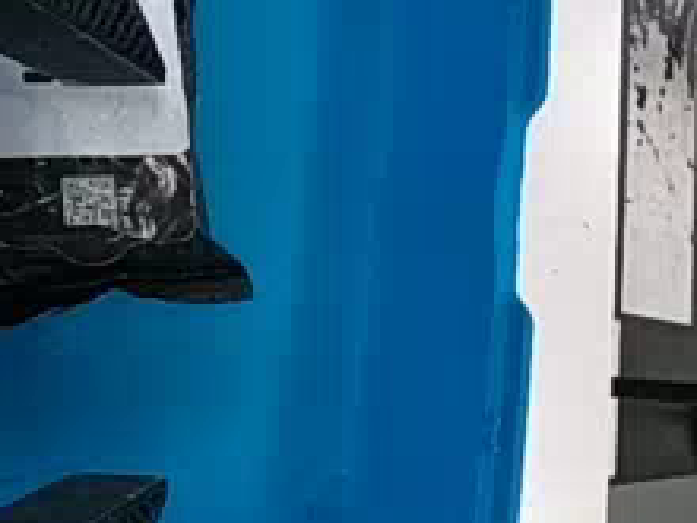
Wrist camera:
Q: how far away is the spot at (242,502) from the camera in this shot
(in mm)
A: about 262mm
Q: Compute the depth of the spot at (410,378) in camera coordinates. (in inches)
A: about 10.9in
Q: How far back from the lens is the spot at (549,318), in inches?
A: about 15.2in
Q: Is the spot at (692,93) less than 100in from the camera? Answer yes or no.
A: yes
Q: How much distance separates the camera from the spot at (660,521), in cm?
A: about 180.5cm
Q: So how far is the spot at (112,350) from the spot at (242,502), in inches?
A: about 3.0in
